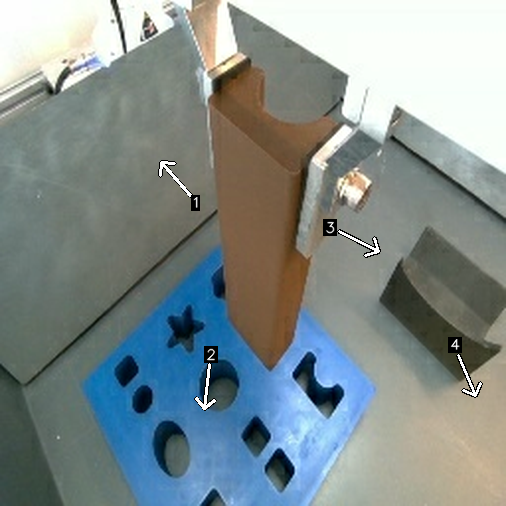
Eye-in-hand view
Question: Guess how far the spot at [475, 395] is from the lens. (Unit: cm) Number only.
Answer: 36.9

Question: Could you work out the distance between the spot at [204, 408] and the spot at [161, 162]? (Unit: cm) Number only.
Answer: 26.6

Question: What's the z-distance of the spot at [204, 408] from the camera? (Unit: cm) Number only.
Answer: 32.2

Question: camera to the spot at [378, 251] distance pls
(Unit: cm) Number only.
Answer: 46.4

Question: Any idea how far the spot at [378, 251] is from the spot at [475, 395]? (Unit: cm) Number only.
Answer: 17.9

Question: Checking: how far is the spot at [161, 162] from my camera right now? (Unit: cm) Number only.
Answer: 44.9

